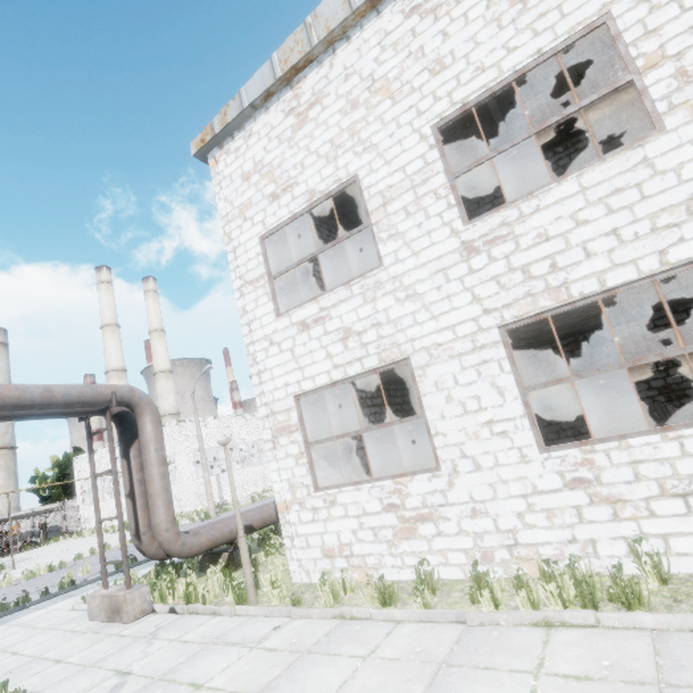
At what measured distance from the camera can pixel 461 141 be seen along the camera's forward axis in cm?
1466

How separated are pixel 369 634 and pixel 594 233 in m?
6.67

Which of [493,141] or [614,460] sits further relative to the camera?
[493,141]

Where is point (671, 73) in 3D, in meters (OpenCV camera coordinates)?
(4.47, -3.78, 6.37)

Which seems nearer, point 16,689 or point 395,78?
point 16,689

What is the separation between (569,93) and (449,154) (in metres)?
4.00

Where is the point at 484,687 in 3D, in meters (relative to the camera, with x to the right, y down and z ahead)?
(1.35, 3.39, 4.23)

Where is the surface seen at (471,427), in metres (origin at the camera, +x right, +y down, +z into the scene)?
(2.09, 1.38, 7.37)

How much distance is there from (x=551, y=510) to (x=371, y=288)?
4.90m

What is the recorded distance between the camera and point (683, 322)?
13.6 m

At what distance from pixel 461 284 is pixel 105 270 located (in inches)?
2345

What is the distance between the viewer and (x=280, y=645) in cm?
605

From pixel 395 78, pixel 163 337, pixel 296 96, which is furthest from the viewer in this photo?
pixel 163 337

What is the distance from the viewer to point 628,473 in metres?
6.22

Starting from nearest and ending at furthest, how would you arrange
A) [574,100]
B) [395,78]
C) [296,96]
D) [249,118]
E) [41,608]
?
1. [395,78]
2. [296,96]
3. [249,118]
4. [41,608]
5. [574,100]

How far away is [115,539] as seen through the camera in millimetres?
27444

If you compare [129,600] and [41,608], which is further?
[41,608]

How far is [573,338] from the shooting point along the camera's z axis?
15061mm

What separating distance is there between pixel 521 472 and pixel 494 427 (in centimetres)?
79

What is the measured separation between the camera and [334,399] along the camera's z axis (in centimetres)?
1230

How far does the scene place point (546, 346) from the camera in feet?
50.7

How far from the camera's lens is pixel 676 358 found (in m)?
13.6

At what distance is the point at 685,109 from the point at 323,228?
1068 centimetres
